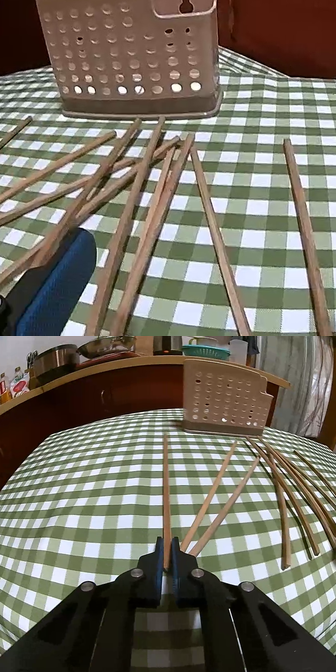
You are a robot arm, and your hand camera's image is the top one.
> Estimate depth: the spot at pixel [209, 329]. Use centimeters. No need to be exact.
Looks like 16 cm.
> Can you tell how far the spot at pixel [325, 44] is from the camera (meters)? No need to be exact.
The spot at pixel [325, 44] sits about 0.57 m away.
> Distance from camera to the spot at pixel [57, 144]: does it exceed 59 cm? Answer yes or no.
no
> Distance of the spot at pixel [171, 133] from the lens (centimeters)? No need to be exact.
It's 32 cm away.
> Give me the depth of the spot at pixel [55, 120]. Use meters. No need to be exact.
Roughly 0.38 m.
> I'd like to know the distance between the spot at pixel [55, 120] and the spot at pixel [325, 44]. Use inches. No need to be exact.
~20 in
